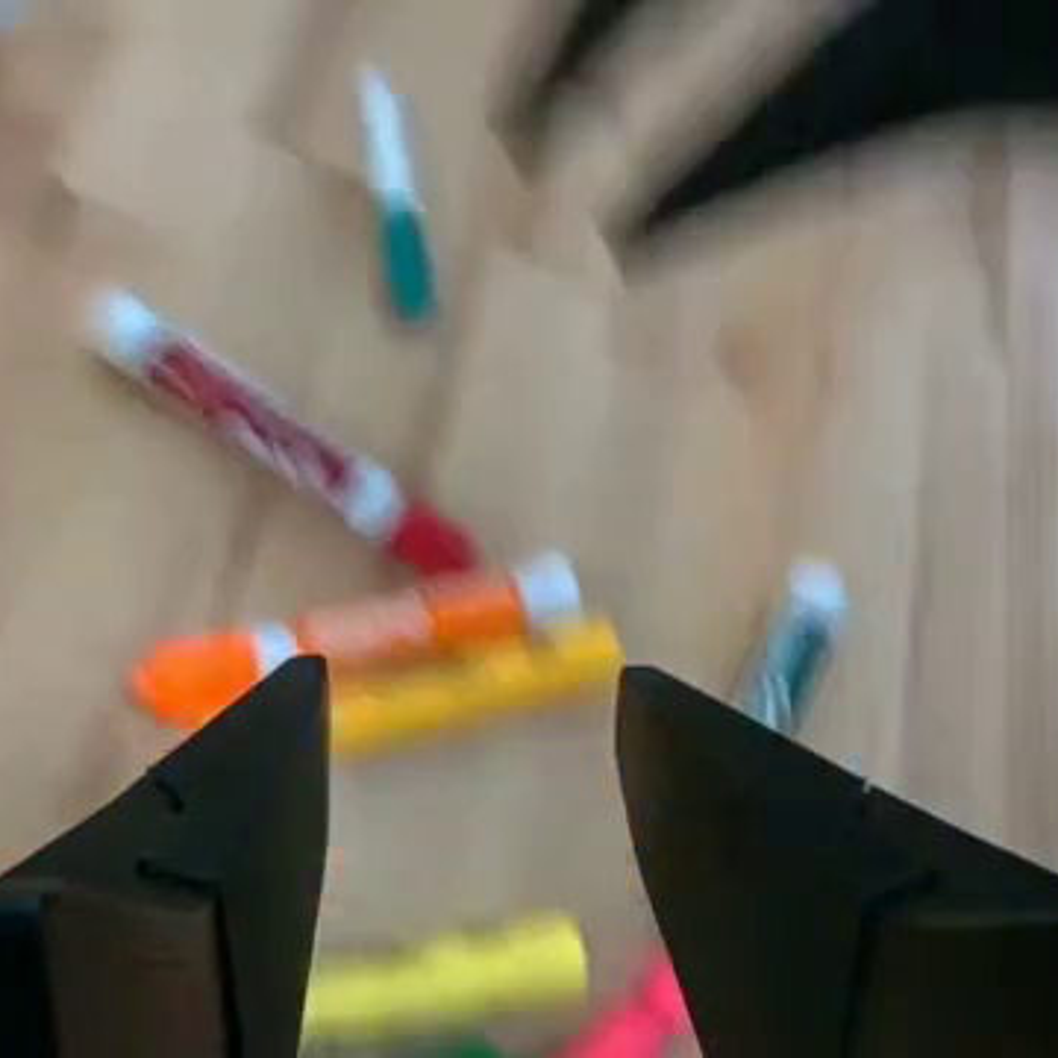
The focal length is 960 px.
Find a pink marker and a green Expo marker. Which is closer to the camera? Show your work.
Pink marker: at (151, 351), depth ≈ 24.8 cm
Green Expo marker: at (386, 157), depth ≈ 30.1 cm
Compare the depths: 24.8 < 30.1
Closer: pink marker
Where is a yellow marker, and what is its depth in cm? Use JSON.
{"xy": [465, 980], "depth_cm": 23.1}
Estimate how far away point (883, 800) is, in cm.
7.4
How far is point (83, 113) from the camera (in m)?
0.28
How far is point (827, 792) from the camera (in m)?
0.07
